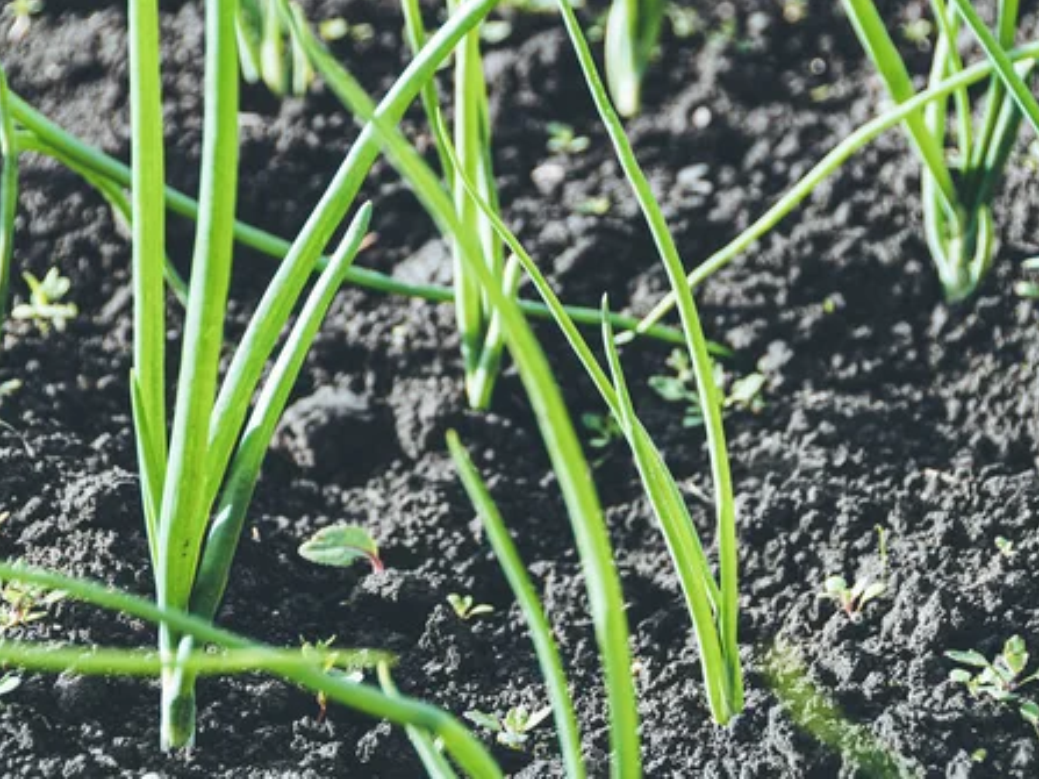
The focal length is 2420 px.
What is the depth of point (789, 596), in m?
0.783
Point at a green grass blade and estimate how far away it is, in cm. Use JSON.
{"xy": [242, 231], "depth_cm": 81.9}
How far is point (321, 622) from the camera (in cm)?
78.2
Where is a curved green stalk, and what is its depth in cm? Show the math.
Location: (266, 429)
Endpoints: (196, 610), (368, 205)
Size in the image = √((368 - 196)² + (610 - 205)²) = 440 px
True size ≈ 13.2 cm
Depth = focal length · true size / size in the image = 2420 · 13.2 / 440 = 72.6 cm
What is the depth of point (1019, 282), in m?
0.887
